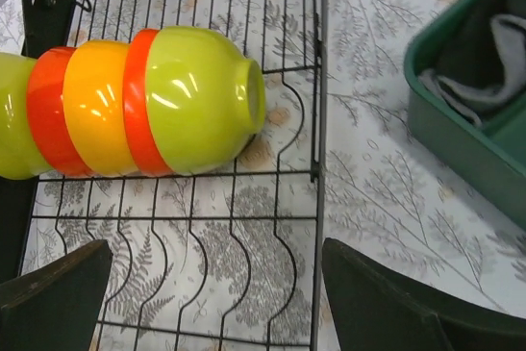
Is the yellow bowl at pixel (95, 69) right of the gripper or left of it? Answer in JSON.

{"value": "left"}

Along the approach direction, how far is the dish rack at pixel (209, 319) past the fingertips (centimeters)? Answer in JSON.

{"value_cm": 4.3}

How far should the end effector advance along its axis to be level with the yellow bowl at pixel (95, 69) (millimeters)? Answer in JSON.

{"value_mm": 161}

